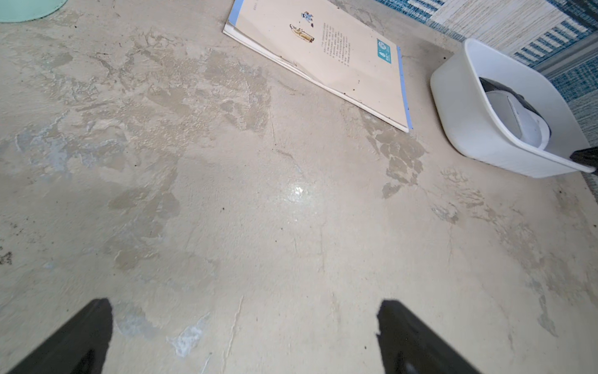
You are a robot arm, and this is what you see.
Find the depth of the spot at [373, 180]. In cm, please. 32.6cm
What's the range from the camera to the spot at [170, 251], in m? 0.189m
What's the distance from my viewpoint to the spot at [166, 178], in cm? 20.2cm
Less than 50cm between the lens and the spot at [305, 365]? yep
